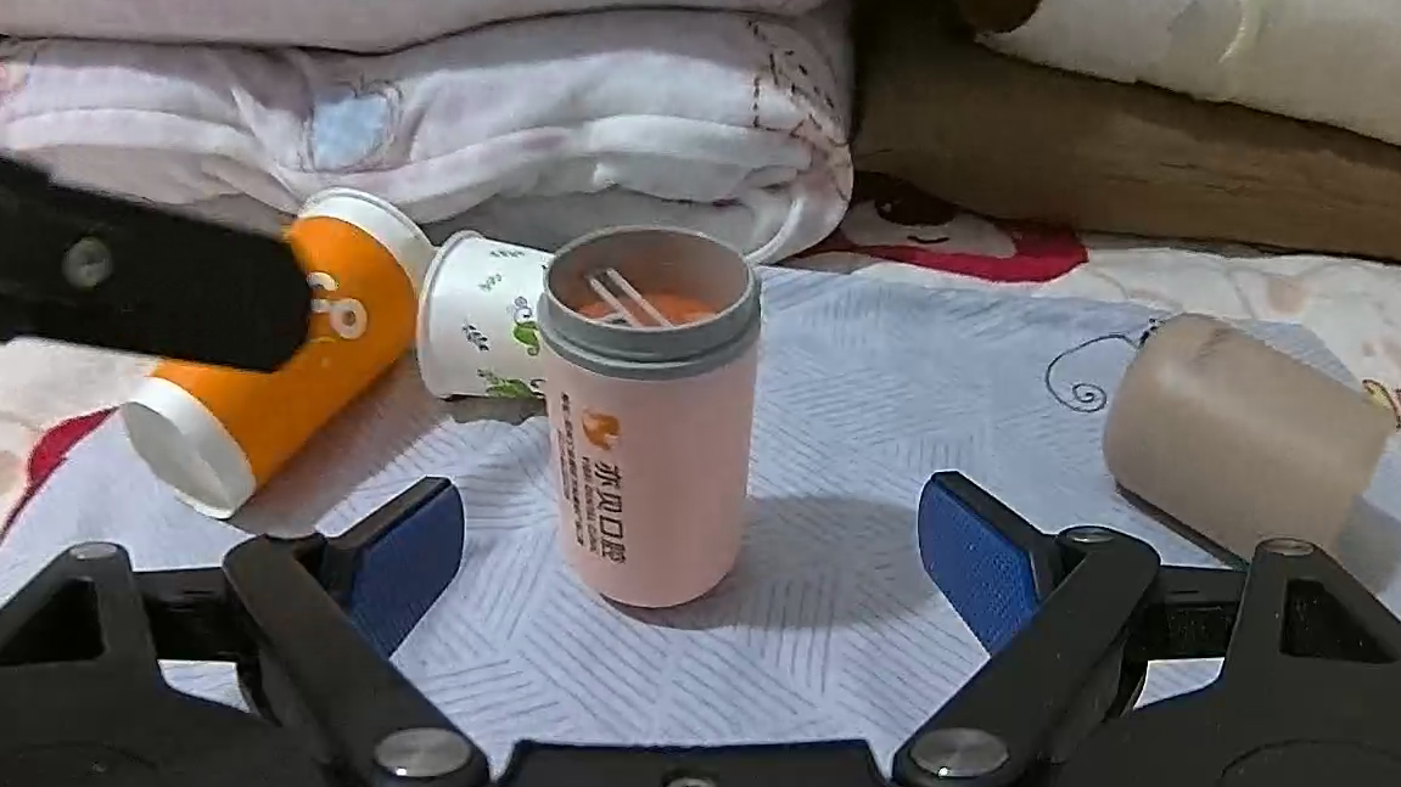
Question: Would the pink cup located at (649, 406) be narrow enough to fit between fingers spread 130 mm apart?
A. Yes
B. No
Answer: A

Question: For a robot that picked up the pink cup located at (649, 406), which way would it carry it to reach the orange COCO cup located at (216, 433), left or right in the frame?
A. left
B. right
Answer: A

